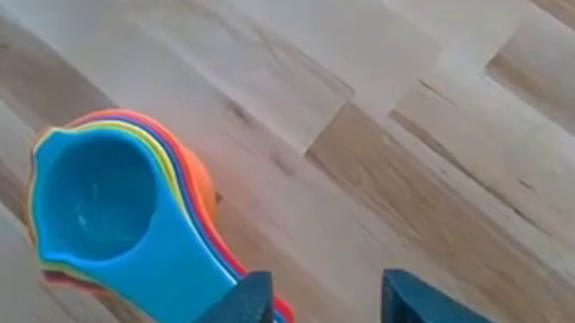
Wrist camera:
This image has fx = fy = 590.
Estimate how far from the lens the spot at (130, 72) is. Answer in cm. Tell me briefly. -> 34.5 centimetres.
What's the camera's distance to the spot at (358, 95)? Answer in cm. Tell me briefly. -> Approximately 31.6 centimetres.
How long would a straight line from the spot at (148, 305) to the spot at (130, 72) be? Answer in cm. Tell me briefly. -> Roughly 15.1 centimetres.
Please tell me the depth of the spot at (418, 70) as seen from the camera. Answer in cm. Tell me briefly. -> Around 31.2 centimetres.
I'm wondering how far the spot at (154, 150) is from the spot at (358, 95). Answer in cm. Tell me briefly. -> Roughly 11.4 centimetres.
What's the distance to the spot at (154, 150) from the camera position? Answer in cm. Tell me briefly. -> It's roughly 26.1 centimetres from the lens.
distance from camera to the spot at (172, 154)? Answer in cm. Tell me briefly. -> 26.6 centimetres or so.
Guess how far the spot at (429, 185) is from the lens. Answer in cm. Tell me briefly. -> Looks like 29.9 centimetres.
